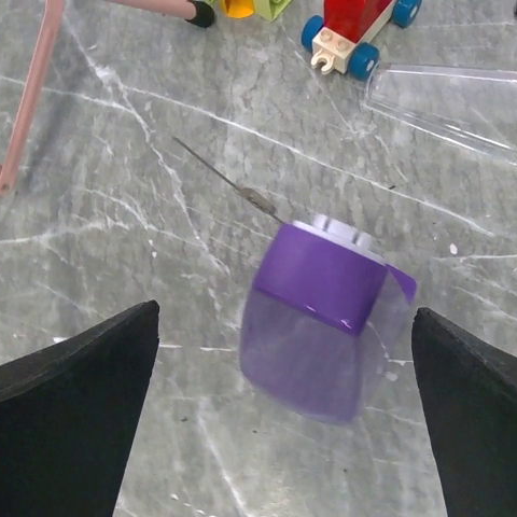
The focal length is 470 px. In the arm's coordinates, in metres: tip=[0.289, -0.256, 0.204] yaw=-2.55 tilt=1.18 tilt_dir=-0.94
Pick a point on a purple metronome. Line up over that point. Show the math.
Purple metronome: pixel (331, 298)
Spot straight below the gripper: (283, 315)
Offset right in the picture ≈ 0.015 m
Offset up in the picture ≈ 0.004 m
Picture right, in the arm's axes = (cos(yaw), sin(yaw)) = (cos(-2.55), sin(-2.55)) = (-0.830, -0.558)
Picture up, in the arm's axes = (-sin(yaw), cos(yaw)) = (0.558, -0.830)
Move = offset right · picture right + offset up · picture up = 0.015 · (-0.830, -0.558) + 0.004 · (0.558, -0.830) = (-0.010, -0.012) m
Target = tip + move = (0.289, -0.256) + (-0.010, -0.012) = (0.279, -0.268) m
Length of the move = √((-0.010)² + (-0.012)²) = 0.016 m
Lined up to begin with (within 0.02 m)? 0.016 < 0.02, so yes
